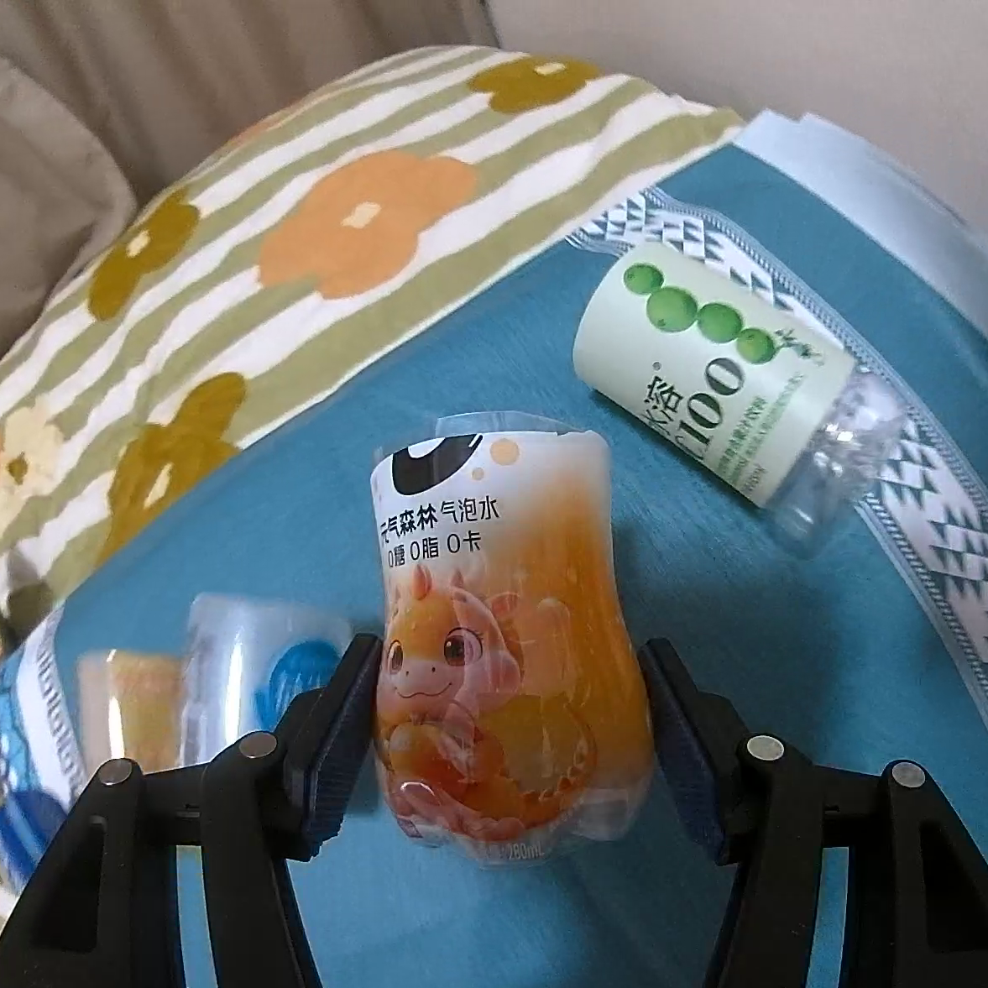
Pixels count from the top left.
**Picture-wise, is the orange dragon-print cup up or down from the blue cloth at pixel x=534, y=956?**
Up

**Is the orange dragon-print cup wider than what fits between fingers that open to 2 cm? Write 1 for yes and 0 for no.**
1

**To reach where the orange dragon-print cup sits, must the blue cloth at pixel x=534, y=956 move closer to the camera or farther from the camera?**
Closer

